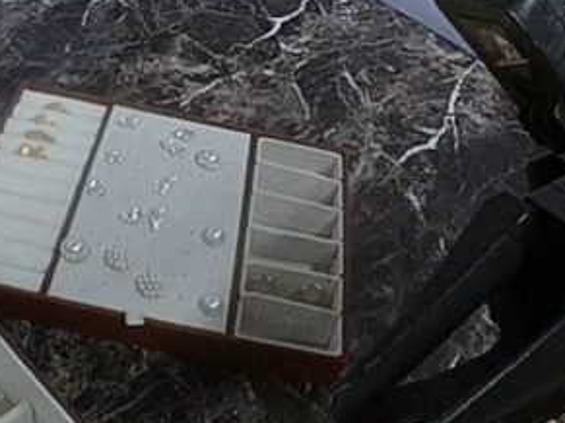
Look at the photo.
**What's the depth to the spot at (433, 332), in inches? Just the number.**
7.0

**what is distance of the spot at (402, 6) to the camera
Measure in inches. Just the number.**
27.6

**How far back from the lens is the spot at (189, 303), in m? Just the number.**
0.318

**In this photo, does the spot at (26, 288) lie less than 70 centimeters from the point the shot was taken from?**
yes

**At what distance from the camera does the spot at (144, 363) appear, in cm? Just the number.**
31.6

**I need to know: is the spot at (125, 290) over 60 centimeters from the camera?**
no

